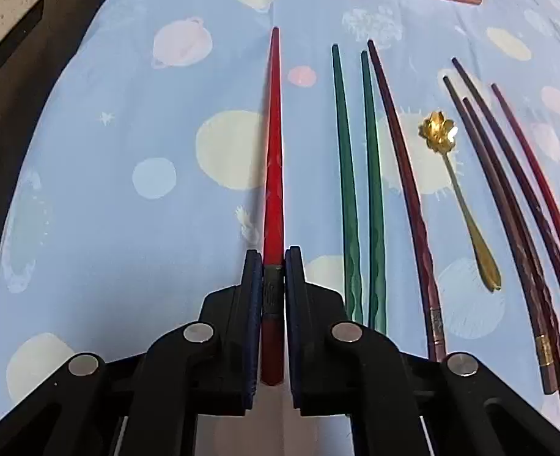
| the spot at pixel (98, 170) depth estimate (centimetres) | 19.2 |
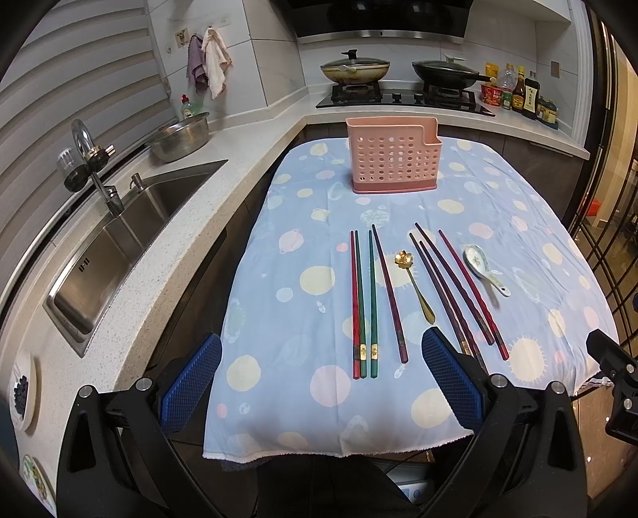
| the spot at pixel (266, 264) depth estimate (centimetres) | 38.7 |
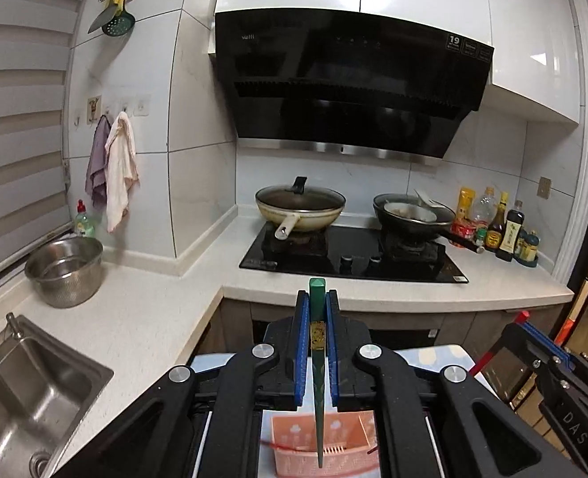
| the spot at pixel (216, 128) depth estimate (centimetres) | 91.8 |
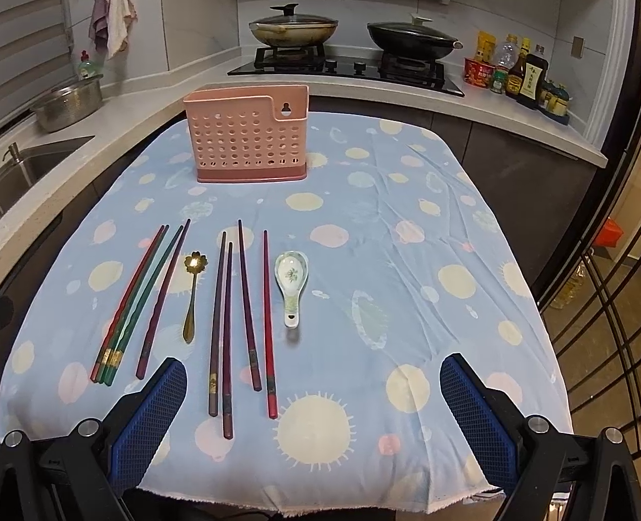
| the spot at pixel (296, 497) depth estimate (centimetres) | 20.1 |
